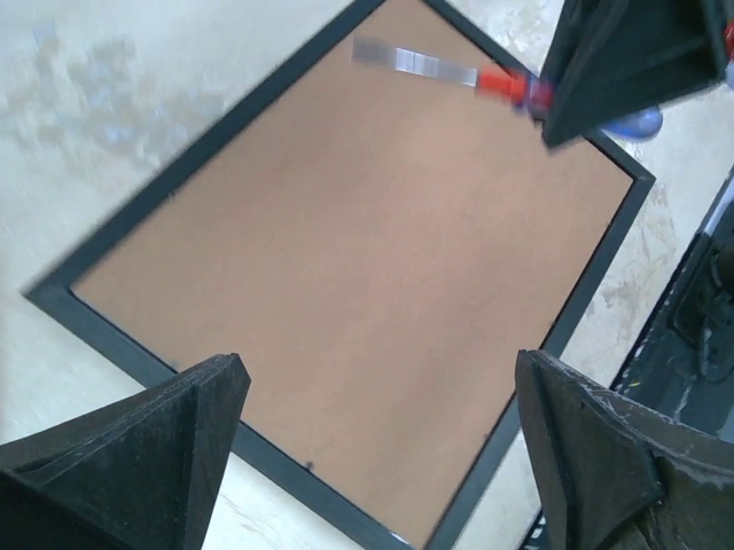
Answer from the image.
The brown backing board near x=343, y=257, left or right of the fingertips, and how much?
[a] left by 4.3cm [b] right by 4.3cm
=> a
What advance is still needed to bring the fingertips level with the brown backing board?
[a] 9.7cm [b] 4.7cm [c] 20.0cm [d] 2.3cm
=> c
